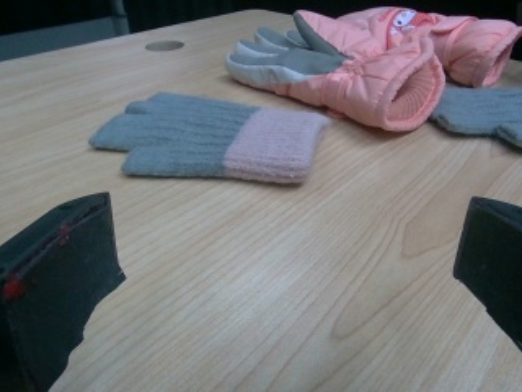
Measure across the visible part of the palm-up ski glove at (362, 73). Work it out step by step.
Real size ≈ 19.7 cm
Endpoints: (237, 44), (440, 92)
Apparent size = √((440 − 237)² + (92 − 44)²) = 209 px
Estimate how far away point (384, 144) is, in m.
0.253
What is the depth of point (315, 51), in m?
0.306
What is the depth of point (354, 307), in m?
0.149
